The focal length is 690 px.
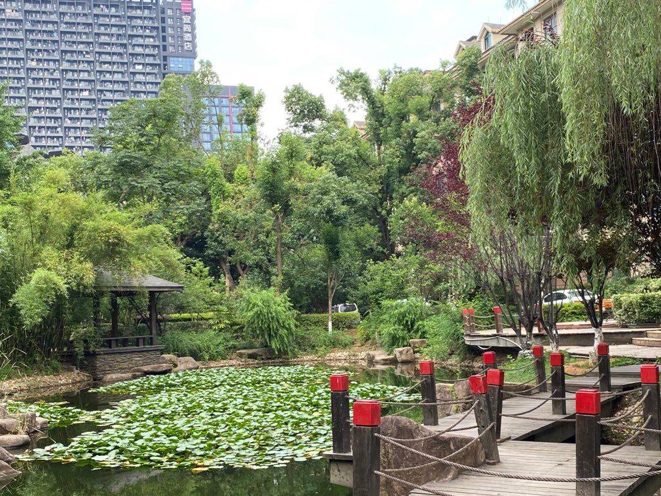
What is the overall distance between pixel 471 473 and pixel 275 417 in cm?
498

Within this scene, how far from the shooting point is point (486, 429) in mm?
5386

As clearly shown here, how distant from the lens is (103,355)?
18.2m

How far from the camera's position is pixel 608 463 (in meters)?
5.61

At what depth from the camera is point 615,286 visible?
19166 mm

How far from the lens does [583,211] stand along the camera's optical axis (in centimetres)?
845

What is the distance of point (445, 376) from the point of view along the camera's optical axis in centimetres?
1471

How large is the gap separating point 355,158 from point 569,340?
1407 cm

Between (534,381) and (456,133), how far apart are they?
13884 mm

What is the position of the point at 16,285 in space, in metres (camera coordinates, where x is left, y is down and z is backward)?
(7.47, 0.90, -16.31)

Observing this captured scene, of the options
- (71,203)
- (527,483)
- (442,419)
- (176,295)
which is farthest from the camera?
(176,295)

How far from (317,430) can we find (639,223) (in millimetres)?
5147

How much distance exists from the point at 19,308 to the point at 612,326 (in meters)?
13.7

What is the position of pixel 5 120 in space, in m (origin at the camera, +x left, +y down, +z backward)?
(10.26, -3.98, -22.07)

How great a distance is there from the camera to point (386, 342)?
19.1 m

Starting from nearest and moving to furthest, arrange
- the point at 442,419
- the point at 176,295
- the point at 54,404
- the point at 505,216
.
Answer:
the point at 442,419, the point at 505,216, the point at 54,404, the point at 176,295

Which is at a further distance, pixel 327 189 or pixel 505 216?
pixel 327 189

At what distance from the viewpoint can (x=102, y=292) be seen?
17.9 m

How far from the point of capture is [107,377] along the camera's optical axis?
57.4 ft

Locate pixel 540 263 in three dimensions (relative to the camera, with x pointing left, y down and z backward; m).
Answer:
(-3.45, 0.27, -11.51)

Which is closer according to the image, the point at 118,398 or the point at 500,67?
the point at 500,67

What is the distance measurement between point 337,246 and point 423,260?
5.03m

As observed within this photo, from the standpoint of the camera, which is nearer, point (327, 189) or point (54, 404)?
point (54, 404)
